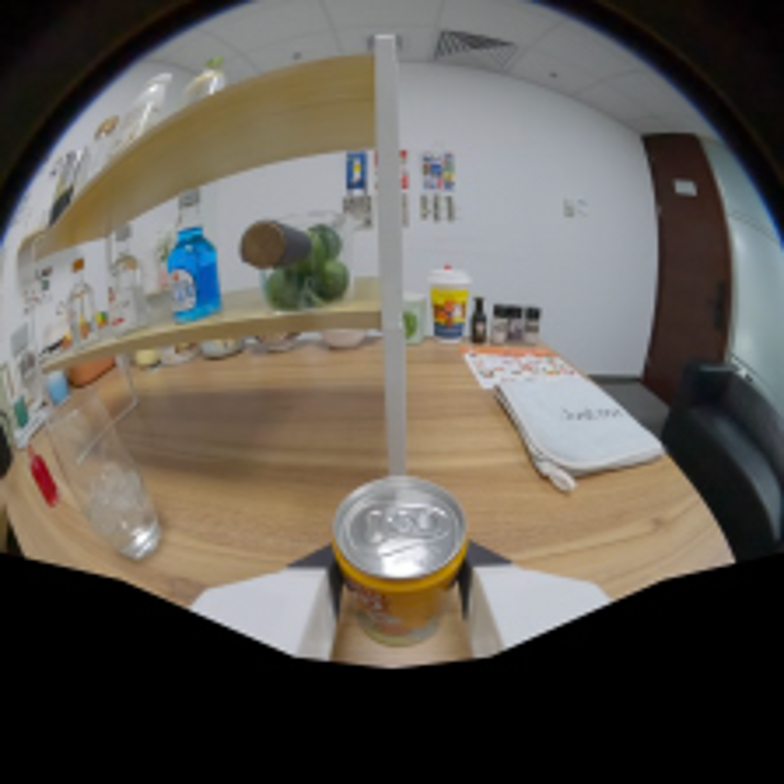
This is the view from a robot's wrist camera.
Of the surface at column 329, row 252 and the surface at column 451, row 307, the surface at column 329, row 252 is higher.
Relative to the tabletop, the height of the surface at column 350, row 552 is 3.7 in.
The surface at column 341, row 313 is 6.2 in above the tabletop.
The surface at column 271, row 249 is 7.7 in above the tabletop.
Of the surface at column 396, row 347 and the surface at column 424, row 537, the surface at column 396, row 347 is higher.
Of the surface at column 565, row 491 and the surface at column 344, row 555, the surface at column 565, row 491 is lower.
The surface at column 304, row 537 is 0.0 in above the tabletop.
